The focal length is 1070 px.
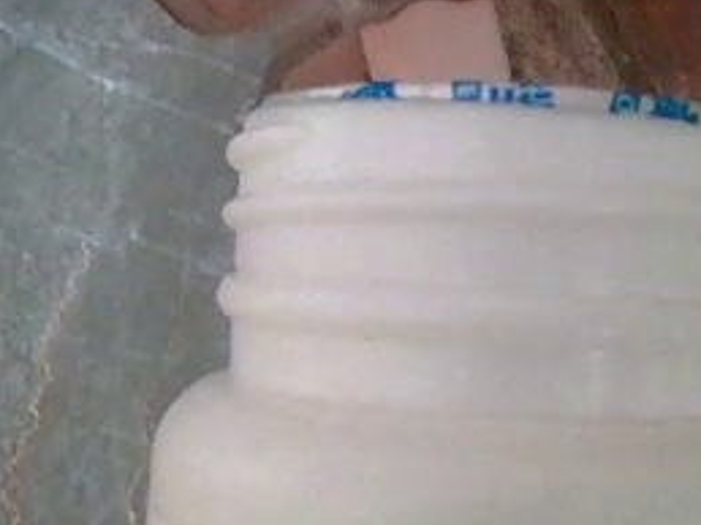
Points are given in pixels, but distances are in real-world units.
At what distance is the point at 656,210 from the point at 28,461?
0.310 feet

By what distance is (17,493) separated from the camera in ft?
0.434

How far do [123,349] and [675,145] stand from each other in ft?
0.259

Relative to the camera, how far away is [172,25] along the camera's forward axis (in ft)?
0.354

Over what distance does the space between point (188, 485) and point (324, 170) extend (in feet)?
0.065

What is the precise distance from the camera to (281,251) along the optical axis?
64 millimetres

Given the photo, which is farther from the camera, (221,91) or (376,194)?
(221,91)

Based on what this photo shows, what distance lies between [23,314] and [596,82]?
7.2cm

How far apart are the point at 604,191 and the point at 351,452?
19mm

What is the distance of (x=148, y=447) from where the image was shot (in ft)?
0.414

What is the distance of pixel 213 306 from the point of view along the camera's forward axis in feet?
0.387

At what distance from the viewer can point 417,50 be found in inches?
3.27

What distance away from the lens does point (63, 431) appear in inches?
5.03

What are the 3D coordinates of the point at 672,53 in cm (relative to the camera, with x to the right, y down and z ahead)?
(2.4, -1.6, 7.8)

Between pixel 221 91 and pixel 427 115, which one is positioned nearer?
pixel 427 115

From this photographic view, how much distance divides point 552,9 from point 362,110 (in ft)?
0.089

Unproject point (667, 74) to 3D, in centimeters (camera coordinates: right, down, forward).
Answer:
(2.4, -1.4, 7.9)

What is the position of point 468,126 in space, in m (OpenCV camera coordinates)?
(0.006, -0.007, 0.058)

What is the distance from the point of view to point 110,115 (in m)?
0.112

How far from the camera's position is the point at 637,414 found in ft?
0.190
